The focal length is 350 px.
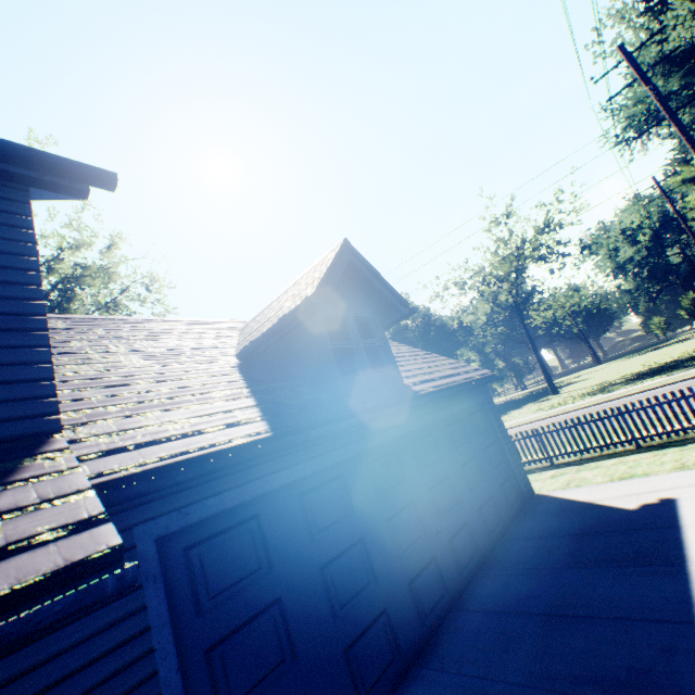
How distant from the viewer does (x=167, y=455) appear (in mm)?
3492

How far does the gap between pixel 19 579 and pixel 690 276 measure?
93.1m

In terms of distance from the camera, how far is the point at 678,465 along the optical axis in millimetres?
8133

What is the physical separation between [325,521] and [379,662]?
180 centimetres

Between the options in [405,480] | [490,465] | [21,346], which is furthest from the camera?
[490,465]

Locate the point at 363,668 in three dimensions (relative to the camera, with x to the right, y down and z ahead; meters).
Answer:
(0.19, 3.89, 4.21)

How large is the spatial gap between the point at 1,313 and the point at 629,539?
9.06 m

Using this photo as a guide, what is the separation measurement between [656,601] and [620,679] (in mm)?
1388

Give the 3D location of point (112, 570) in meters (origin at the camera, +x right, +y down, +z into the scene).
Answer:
(-1.41, 1.33, 2.08)

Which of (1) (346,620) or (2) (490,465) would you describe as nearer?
(1) (346,620)

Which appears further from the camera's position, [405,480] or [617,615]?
[405,480]

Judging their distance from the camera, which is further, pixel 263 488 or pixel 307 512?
pixel 307 512

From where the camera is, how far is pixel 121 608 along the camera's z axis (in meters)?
2.91

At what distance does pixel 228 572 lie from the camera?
3627mm

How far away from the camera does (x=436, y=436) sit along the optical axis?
7492 mm

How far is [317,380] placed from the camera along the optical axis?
657cm

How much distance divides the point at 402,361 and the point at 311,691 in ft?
24.1

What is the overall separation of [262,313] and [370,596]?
258 inches

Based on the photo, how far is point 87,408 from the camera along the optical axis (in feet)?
13.5

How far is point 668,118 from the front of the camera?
10.8 meters

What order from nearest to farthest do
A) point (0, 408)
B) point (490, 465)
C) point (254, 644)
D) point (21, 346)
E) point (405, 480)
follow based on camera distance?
point (0, 408)
point (21, 346)
point (254, 644)
point (405, 480)
point (490, 465)

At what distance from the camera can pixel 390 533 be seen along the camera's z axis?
17.8 ft

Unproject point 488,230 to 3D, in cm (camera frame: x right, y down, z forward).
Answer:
(1439, -1195, 3556)
